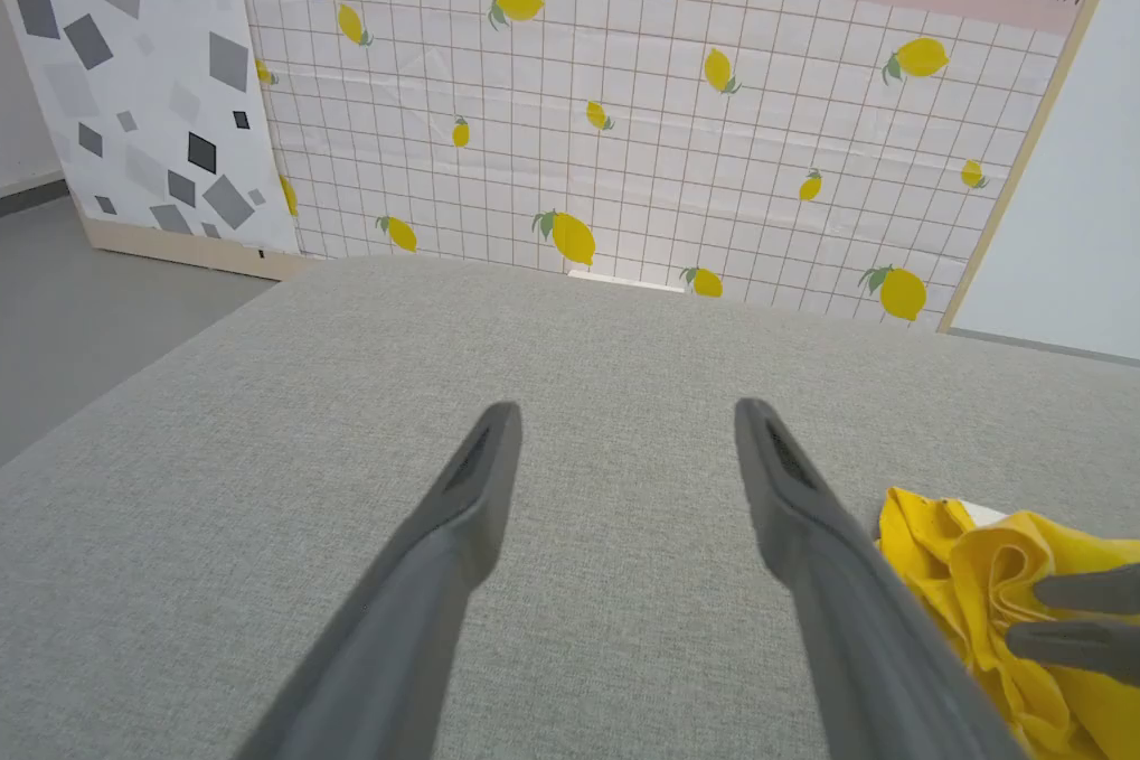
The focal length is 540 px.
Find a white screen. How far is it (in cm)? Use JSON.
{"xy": [678, 142], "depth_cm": 87.5}
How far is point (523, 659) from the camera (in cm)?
20.6
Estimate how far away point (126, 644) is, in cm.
19.9
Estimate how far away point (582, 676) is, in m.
0.203
